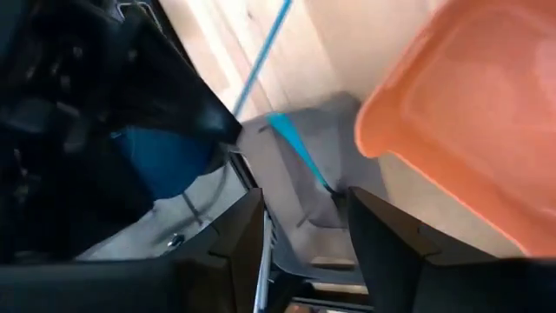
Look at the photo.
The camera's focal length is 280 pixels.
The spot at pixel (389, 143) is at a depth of 248 millimetres.
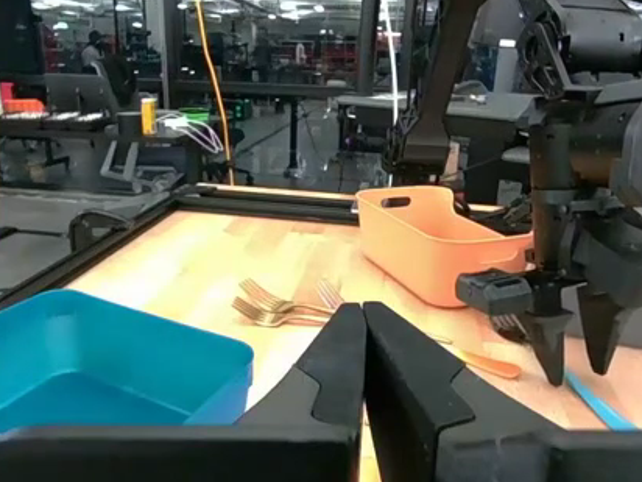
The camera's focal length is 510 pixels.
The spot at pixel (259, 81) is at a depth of 3647 millimetres.
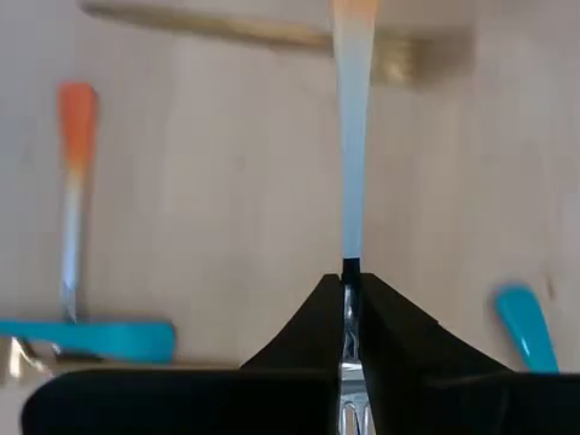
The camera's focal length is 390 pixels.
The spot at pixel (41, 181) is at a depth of 190 millimetres.
